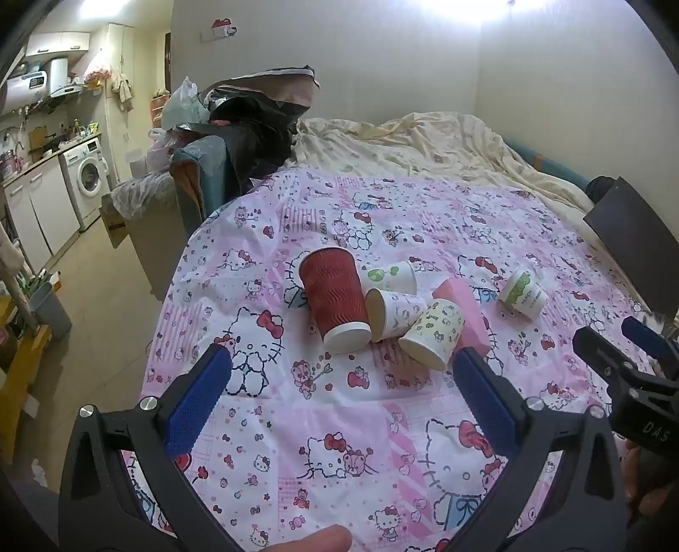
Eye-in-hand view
1. For this photo, is the spot at pixel column 553, row 167 or the white patterned cup near column 393, row 312 closer to the camera?
the white patterned cup near column 393, row 312
2. Work out how far the cream cartoon cup near column 433, row 331 is from the tall red ribbed cup near column 335, row 297.
12.4cm
3. closer to camera: the green-labelled cup near column 523, row 293 or the cream cartoon cup near column 433, row 331?
the cream cartoon cup
